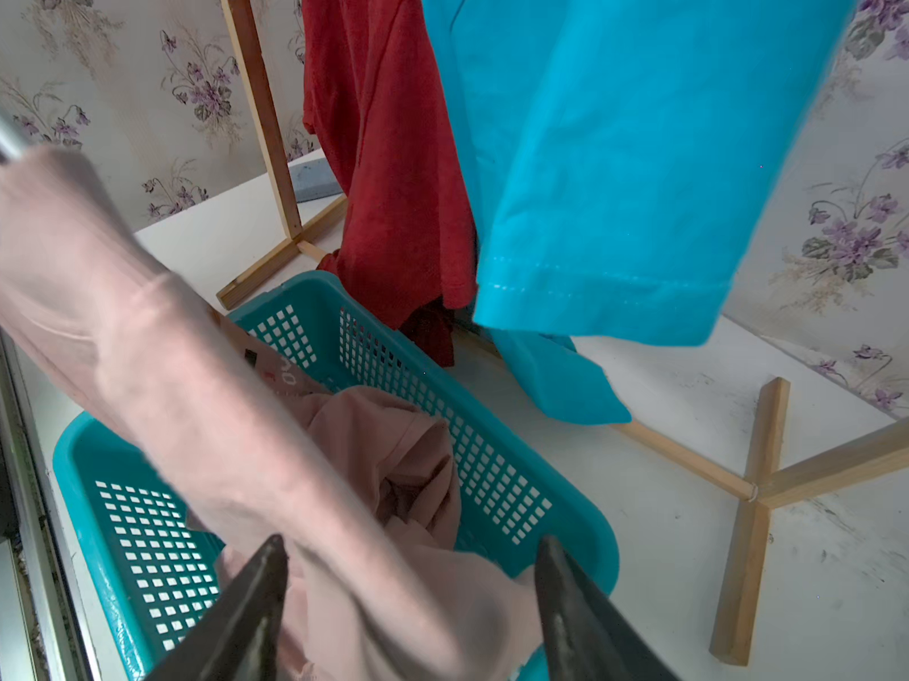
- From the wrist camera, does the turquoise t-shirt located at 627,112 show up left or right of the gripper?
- Right
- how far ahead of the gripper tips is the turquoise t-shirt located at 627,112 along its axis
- 3.1 centimeters
